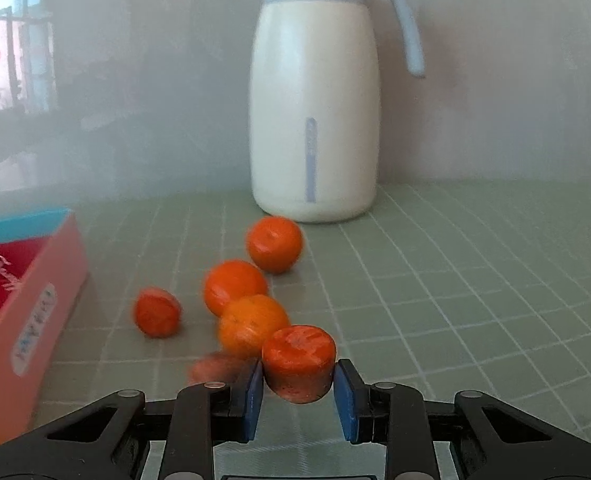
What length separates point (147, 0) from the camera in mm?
374

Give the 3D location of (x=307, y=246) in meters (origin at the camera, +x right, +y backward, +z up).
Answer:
(0.010, -0.335, -0.006)

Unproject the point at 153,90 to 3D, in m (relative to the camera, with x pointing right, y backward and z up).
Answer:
(-0.167, -0.422, 0.180)

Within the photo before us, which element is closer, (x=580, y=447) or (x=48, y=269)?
(x=580, y=447)

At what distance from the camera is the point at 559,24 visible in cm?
42.0

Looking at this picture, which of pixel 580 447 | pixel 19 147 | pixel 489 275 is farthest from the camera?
pixel 19 147

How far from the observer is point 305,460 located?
0.155 metres

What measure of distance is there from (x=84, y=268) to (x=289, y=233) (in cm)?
17.1

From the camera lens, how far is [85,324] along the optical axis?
0.240 m

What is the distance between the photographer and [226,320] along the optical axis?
202 millimetres

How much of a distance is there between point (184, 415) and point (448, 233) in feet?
1.068

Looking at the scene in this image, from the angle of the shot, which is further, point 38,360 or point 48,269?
point 48,269

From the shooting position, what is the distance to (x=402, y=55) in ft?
1.429

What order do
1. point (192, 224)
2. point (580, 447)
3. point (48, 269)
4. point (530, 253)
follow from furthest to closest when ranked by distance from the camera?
point (192, 224) > point (530, 253) > point (48, 269) > point (580, 447)

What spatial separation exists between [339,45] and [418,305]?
0.226m

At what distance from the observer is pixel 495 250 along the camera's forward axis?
32.7 centimetres

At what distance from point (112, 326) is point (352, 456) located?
0.175 meters

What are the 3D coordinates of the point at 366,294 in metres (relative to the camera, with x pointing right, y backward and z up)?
(0.050, -0.272, -0.038)

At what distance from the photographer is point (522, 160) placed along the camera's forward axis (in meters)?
0.509

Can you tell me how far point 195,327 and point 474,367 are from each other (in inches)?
6.78

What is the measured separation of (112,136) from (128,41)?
0.392 ft

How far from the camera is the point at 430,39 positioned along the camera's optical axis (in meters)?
0.428

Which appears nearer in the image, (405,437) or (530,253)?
(405,437)
